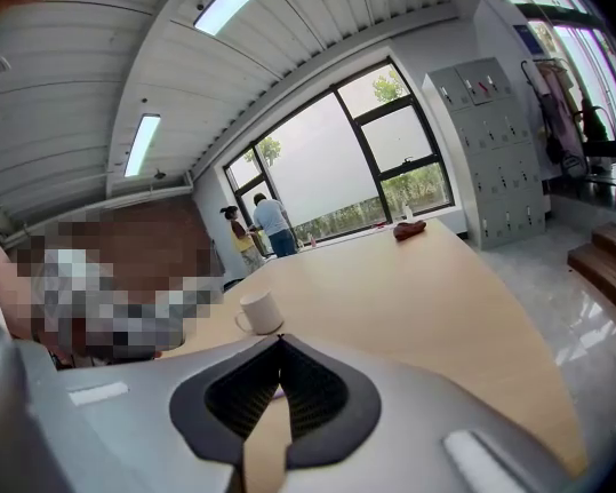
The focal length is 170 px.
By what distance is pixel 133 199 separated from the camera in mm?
2175

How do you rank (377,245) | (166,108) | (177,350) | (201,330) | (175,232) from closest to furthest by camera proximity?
(177,350) → (201,330) → (377,245) → (166,108) → (175,232)

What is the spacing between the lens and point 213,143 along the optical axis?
8.791ft

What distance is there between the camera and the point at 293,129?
252.1cm

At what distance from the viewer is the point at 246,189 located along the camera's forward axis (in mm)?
3270

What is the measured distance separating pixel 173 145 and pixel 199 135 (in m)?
0.46

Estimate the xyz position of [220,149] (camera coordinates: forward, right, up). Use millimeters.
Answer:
(2695, -1555, 1801)

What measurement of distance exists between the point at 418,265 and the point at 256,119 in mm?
3013

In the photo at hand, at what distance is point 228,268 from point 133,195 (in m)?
2.61

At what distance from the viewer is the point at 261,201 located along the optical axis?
2441 mm

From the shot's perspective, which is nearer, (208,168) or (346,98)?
(346,98)

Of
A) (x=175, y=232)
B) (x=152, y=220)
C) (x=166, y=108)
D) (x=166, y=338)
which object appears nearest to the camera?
(x=166, y=338)

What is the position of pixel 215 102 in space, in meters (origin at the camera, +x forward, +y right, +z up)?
(1.748, -1.171, 1.962)

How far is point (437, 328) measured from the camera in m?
0.23

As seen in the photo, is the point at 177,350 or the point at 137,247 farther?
the point at 137,247

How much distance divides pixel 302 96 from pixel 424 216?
232.5 centimetres

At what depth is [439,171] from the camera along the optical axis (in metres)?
1.97

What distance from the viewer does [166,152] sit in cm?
211.6

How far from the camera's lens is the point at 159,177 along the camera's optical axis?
2.11 meters

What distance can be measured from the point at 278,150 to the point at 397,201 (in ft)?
6.76

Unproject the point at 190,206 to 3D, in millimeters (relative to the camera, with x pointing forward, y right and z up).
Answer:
(3509, -2756, 981)

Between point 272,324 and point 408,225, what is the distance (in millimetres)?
631
